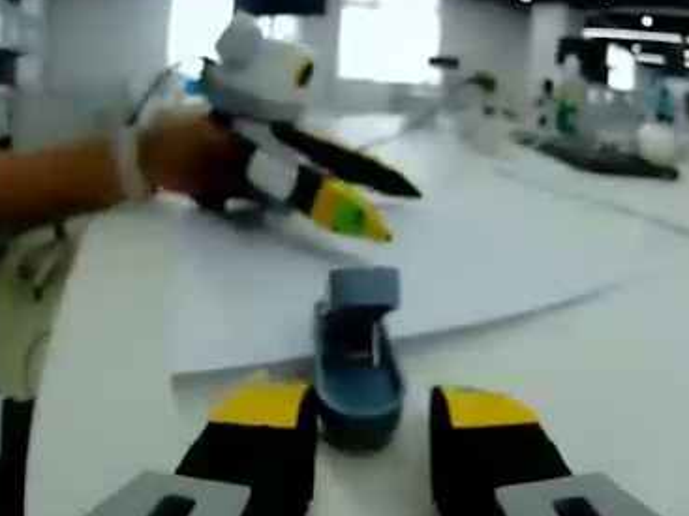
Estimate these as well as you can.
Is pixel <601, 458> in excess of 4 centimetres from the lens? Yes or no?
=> yes
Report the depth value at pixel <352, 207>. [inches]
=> 9 inches or so.
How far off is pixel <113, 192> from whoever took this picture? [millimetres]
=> 307 millimetres or so.
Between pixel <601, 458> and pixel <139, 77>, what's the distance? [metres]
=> Around 4.59 metres, point to point.
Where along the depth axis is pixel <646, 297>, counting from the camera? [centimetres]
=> Pixel <646, 297> sits about 19 centimetres away.
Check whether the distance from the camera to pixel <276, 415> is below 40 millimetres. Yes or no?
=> no
